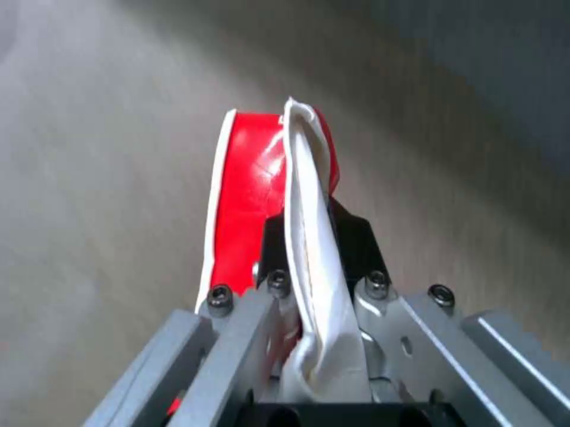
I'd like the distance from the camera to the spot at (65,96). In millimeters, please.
Maybe 564 mm.
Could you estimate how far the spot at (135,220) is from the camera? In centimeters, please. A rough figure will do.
Maybe 40 cm.
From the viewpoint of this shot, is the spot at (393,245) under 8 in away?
No
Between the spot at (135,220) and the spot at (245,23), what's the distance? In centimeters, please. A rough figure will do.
roughly 34 cm
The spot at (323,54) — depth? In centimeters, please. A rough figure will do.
Around 46 cm.
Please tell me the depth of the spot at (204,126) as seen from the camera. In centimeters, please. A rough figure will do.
Approximately 45 cm.
